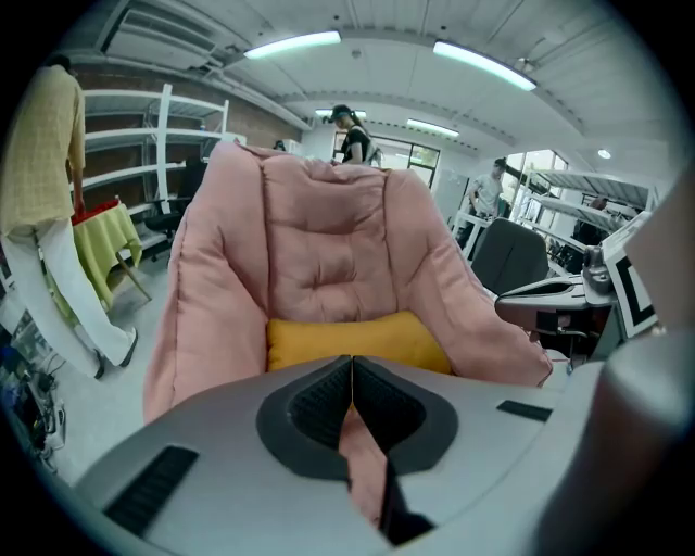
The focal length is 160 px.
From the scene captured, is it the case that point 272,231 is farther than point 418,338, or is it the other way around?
point 272,231

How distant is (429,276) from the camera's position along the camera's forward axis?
0.41 m

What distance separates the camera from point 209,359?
142 millimetres

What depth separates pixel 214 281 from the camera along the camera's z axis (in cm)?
20.3

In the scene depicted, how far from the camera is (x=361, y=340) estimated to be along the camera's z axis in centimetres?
28.7

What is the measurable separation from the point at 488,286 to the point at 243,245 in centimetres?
119.5

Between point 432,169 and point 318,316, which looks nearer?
point 318,316

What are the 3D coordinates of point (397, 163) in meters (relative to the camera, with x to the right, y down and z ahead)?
(1.371, -3.350, 4.201)

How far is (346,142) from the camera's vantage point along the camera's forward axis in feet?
3.92

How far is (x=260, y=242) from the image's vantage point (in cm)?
32.0

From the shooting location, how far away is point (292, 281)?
14.68 inches

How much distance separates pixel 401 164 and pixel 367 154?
3961 millimetres

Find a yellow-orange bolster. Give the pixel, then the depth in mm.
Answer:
[353, 340], 284 mm

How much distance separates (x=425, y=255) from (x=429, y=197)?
0.651ft

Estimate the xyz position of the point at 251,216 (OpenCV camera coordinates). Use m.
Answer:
(-0.207, -0.125, 0.299)

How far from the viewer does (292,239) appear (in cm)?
38.3

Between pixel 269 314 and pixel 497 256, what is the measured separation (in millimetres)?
1102

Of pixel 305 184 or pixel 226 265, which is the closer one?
pixel 226 265
